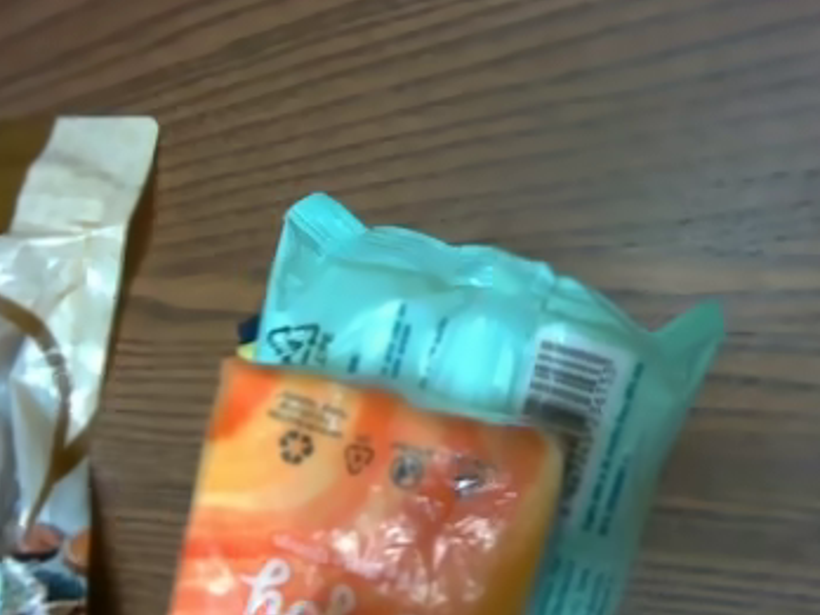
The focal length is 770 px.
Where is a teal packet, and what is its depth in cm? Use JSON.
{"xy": [479, 333], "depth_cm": 12.5}
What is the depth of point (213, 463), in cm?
11.0
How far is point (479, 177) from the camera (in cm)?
23.4
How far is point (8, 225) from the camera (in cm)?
26.3
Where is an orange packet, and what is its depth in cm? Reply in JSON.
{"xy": [373, 514], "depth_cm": 10.5}
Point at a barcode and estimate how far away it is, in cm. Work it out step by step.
Location: (573, 380)
Endpoints: (525, 413), (592, 434)
Apparent size = √((592 - 525)² + (434 - 413)²) = 70 px
True size ≈ 1.1 cm
Distance = focal length × true size / apparent size = 770 × 1.1 / 70 = 12.1 cm
